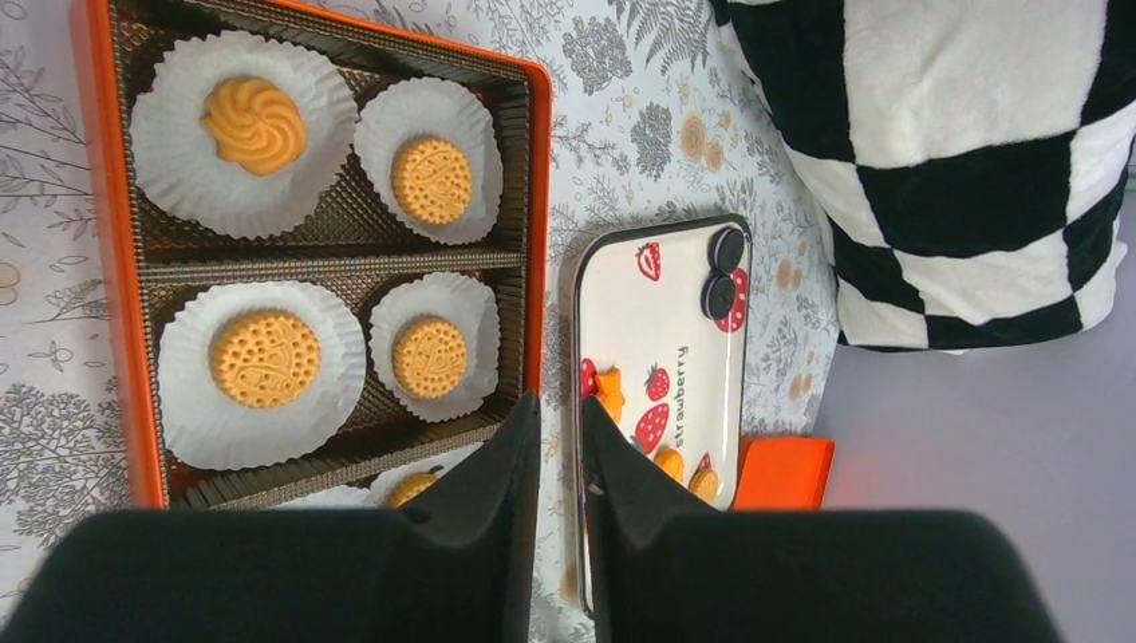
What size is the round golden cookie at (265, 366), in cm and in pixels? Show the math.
Real size ≈ 4.7 cm
Endpoints: (265, 312), (265, 407)
Apparent size = 407 − 312 = 95 px
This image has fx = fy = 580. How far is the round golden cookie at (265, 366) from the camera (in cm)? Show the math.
Depth = focal length × real size ÷ apparent size = 580 × 4.7 ÷ 95 = 28.7 cm
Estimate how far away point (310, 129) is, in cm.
26.8
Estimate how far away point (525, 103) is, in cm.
32.5
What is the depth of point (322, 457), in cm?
29.5
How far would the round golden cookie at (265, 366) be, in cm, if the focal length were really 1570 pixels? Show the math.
Depth = focal length × real size ÷ apparent size = 1570 × 4.7 ÷ 95 = 77.7 cm
